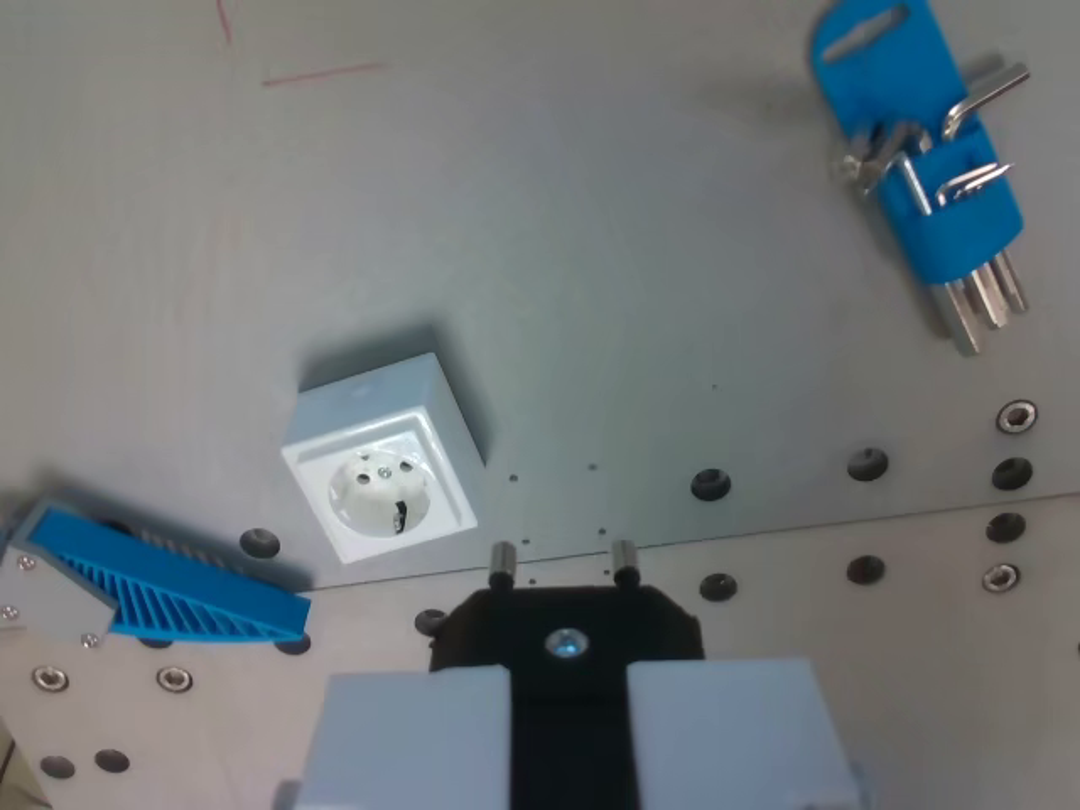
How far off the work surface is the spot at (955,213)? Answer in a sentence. It's 2.1cm up.
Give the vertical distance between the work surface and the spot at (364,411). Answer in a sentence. It's 3.1cm up.
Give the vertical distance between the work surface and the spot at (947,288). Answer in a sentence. Its height is 1.6cm.
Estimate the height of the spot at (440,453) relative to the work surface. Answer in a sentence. It's 4.4cm up.
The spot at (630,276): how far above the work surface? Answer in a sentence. It's 0.0cm up.
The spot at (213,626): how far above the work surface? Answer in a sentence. Its height is 2.7cm.
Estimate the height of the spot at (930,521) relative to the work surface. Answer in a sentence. Its height is 0.0cm.
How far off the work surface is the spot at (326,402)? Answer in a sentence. Its height is 1.6cm.
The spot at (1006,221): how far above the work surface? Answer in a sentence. Its height is 1.7cm.
